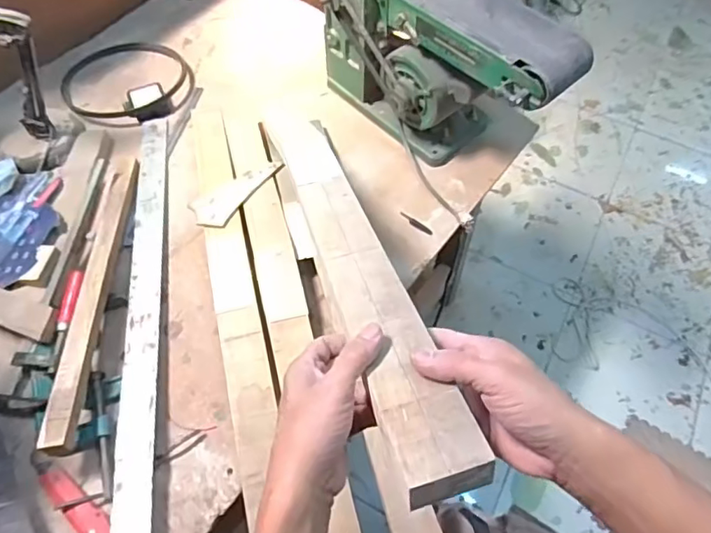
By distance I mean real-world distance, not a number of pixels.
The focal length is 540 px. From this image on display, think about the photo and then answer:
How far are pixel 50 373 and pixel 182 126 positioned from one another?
0.492 metres

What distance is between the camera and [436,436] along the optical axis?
36.9cm

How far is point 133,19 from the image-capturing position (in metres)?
1.164

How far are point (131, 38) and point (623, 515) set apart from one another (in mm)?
1212

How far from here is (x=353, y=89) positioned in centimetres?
100.3

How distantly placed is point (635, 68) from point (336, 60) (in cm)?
152.3

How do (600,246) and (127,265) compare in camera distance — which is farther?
(600,246)

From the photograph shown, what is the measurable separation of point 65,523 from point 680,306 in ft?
5.222

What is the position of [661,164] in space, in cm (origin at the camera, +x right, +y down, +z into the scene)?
(106.0, -35.3, 182.6)

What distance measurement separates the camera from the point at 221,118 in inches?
39.92

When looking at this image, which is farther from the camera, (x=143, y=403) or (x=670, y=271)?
(x=670, y=271)

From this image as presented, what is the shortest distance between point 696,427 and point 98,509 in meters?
1.435

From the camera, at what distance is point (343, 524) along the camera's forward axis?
68.9 centimetres

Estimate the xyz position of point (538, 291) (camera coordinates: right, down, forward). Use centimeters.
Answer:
(55.3, 7.2, 162.6)

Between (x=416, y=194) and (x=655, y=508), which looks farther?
(x=416, y=194)

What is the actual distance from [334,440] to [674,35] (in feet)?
7.807

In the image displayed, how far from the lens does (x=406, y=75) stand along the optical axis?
87.6 centimetres

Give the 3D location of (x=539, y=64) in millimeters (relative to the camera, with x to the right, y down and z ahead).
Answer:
(251, -276, 718)

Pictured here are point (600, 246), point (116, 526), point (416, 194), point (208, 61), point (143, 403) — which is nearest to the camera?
point (116, 526)

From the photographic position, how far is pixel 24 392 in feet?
2.549

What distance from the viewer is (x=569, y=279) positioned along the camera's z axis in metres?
1.643

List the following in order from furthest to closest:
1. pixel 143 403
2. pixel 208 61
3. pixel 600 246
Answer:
pixel 600 246 → pixel 208 61 → pixel 143 403

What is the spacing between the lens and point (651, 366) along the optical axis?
151.0 centimetres
